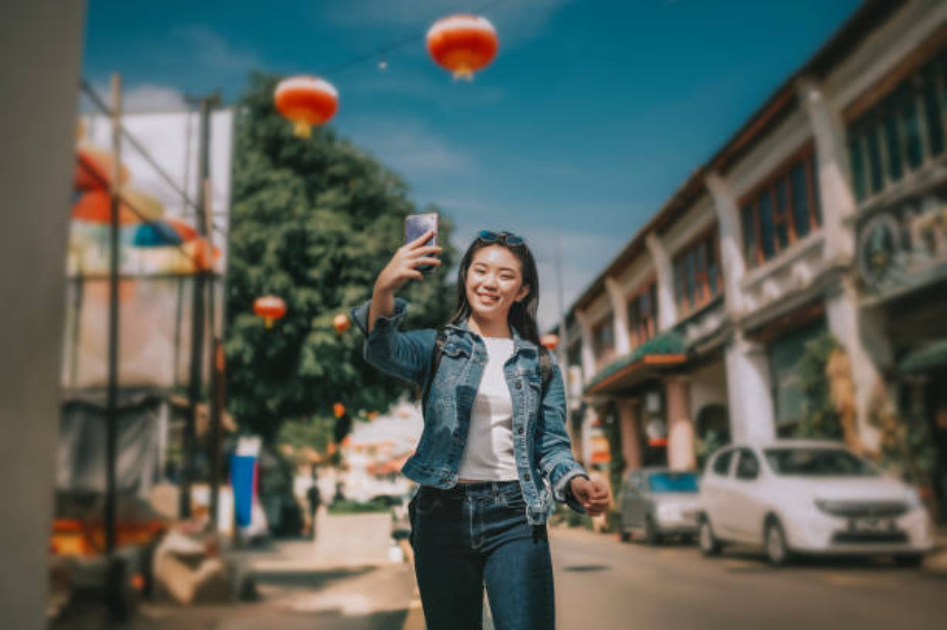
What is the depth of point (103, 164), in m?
3.604
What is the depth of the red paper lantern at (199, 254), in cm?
485.2
